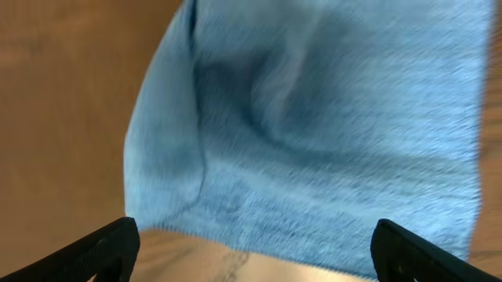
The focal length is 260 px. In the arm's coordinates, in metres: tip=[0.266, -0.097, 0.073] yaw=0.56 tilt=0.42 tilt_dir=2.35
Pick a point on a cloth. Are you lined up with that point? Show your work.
Cloth: at (302, 137)
Where the gripper would land: (262, 184)
Gap right in the picture ≈ 0.027 m
Gap up in the picture ≈ 0.033 m
Picture right, in the arm's axes = (cos(yaw), sin(yaw)) = (cos(0.56), sin(0.56)) = (0.847, 0.531)
Picture up, in the arm's axes = (-sin(yaw), cos(yaw)) = (-0.531, 0.847)
Move = gap right × picture right + gap up × picture up = 0.027 × (0.847, 0.531) + 0.033 × (-0.531, 0.847) = (0.005, 0.042) m
New position = tip + move = (0.266, -0.097) + (0.005, 0.042) = (0.271, -0.055) m
Distance to move = √(0.005² + 0.042²) = 0.042 m
Lined up (within 0.02 m)? 0.042 ≥ 0.02, so no
